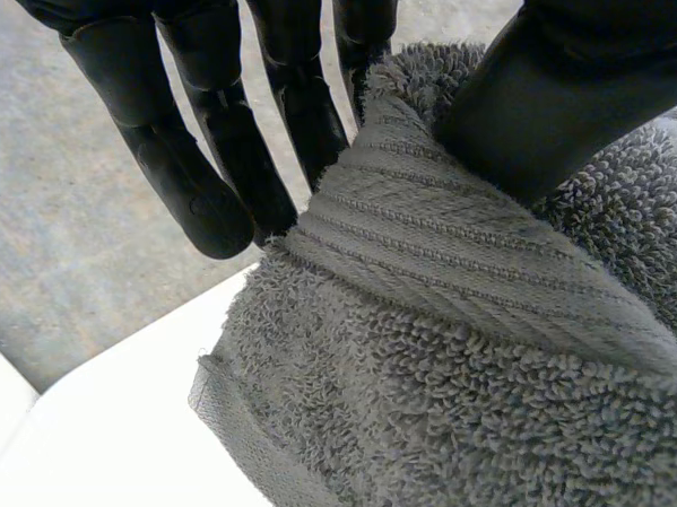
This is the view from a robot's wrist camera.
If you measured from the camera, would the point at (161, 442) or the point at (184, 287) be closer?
point at (161, 442)
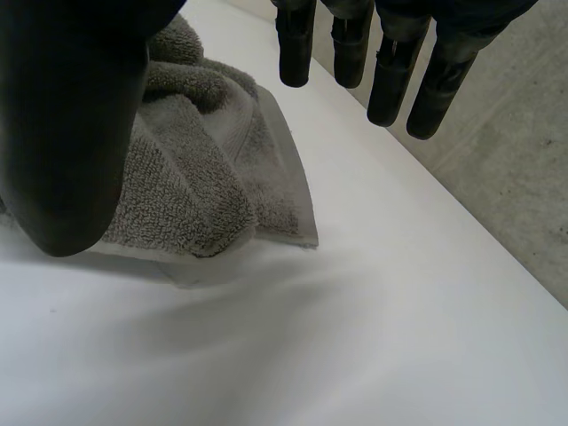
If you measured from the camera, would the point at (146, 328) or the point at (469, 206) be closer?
point at (146, 328)
